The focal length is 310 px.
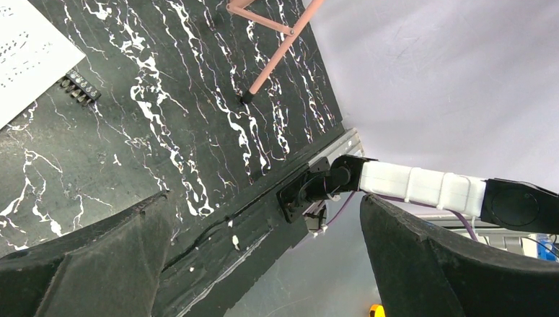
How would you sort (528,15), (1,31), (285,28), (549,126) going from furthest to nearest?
(549,126)
(528,15)
(285,28)
(1,31)

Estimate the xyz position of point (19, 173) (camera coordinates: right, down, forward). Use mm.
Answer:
(-272, 16, 314)

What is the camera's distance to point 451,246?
0.083 m

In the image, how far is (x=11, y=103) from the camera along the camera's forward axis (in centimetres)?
29.4

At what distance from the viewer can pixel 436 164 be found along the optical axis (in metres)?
0.801

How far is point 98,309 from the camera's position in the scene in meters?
0.083

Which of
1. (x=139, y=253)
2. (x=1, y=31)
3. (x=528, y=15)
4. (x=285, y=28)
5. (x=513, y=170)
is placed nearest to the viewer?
(x=139, y=253)

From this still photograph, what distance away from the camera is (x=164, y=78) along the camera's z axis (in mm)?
460

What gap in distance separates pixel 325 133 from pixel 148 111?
0.459m

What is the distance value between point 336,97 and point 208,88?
1.415 ft

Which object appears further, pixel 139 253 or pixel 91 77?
pixel 91 77

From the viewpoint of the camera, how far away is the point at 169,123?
455mm

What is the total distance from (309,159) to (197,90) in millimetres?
310

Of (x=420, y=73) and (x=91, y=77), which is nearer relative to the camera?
(x=91, y=77)

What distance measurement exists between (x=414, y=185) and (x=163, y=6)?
491mm

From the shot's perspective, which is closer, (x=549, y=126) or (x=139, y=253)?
(x=139, y=253)

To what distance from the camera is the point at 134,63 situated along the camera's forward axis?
0.428 meters

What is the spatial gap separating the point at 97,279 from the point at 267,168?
52.2 centimetres

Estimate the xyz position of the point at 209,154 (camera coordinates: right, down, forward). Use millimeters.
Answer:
(-114, -7, 504)

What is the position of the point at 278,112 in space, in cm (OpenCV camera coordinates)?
(-0.2, -9.6, 65.3)

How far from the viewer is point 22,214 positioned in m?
0.311

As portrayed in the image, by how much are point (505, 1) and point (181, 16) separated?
603 mm

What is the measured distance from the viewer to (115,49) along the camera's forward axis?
0.409 metres
